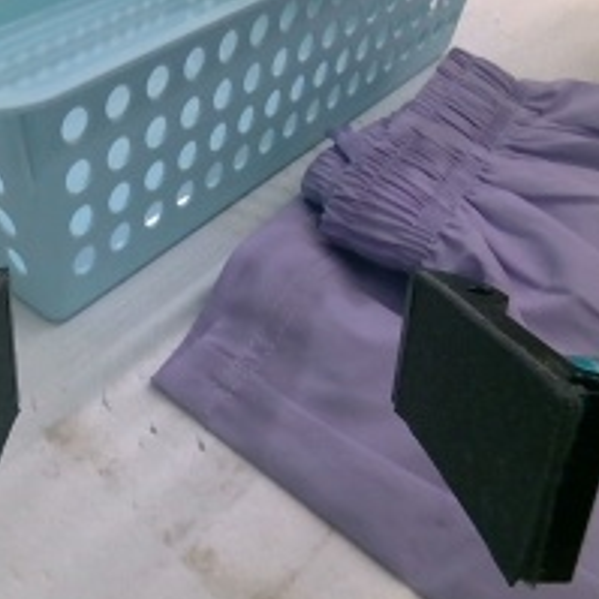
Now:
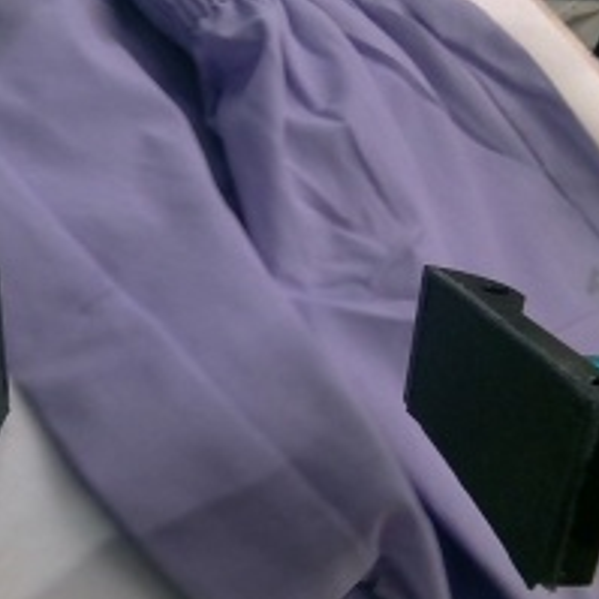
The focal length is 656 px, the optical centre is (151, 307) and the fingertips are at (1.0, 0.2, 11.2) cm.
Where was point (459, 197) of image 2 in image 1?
out of view
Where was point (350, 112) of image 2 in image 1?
[573, 282]
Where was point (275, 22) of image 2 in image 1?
[477, 235]
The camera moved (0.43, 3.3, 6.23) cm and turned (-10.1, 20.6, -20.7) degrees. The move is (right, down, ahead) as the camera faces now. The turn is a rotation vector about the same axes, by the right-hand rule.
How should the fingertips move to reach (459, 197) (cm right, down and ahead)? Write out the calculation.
Match in image 1: out of view, so can't triangulate
Estimated depth ≈ 19.4 cm
Right of the camera = (x − centre x) × depth / focal length = (459 − 151) × 19.4 / 656 = 9.1 cm
Down from the camera = (y − centre y) × depth / focal length = (197 − 307) × 19.4 / 656 = -3.3 cm
From the fingertips = (right, down, depth) − fingertips = (9.1, -3.3, 19.4) − (1.0, 0.2, 11.2) = (8.1, -3.5, 8.2) cm
Would the fingertips close on that exact spot? no
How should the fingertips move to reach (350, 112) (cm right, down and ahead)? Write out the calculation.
Match in image 1: (573, 282)
Lens distortion: small
Without the rotation = (573, 282) rotated by (10.1, -20.6, 20.7) degrees = (301, 270)
Disparity in y = 270 − 112 = 158 px
Pixels from centre = 270 − 307 = -37 px
Depth = (focal length × move down − pixels from centre × move ahead) / disparity = (656 × 3.3 − (-37) × 6.23) / 158 = (2164.8 − (-230.51)) / 158 = 2395.31 / 158 = 15.2 cm
Right of the camera = (x − centre x) × depth / focal length = (350 − 151) × 15.2 / 656 = 4.6 cm
Down from the camera = (y − centre y) × depth / focal length = (112 − 307) × 15.2 / 656 = -4.5 cm
From the fingertips = (right, down, depth) − fingertips = (4.6, -4.5, 15.2) − (1.0, 0.2, 11.2) = (3.6, -4.7, 4.0) cm
Would the fingertips close on that exact spot? no
